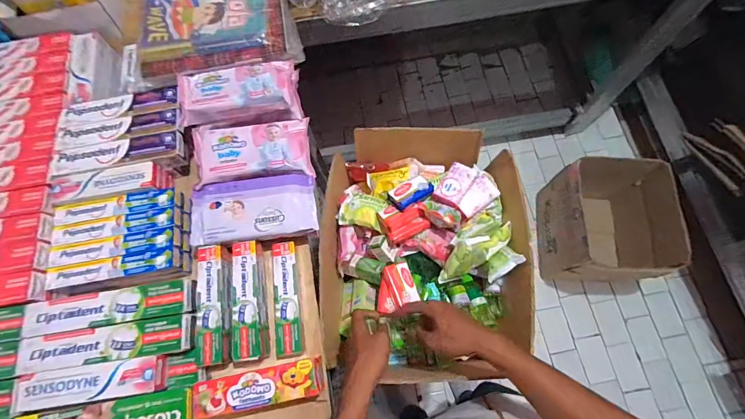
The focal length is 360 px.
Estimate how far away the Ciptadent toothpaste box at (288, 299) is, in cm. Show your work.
Edges: (284, 241), (290, 357)
True size ~ 17.7 cm
Size in the image = sqrt((290 - 284)**2 + (357 - 241)**2) = 116 px
Depth = focal length * true size / size in the image = 360 * 17.7 / 116 = 54.9 cm
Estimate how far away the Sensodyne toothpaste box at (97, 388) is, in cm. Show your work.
Edges: (13, 395), (165, 372)
True size ~ 20.5 cm
Size in the image = sqrt((165 - 13)**2 + (395 - 372)**2) = 154 px
Depth = focal length * true size / size in the image = 360 * 20.5 / 154 = 47.9 cm
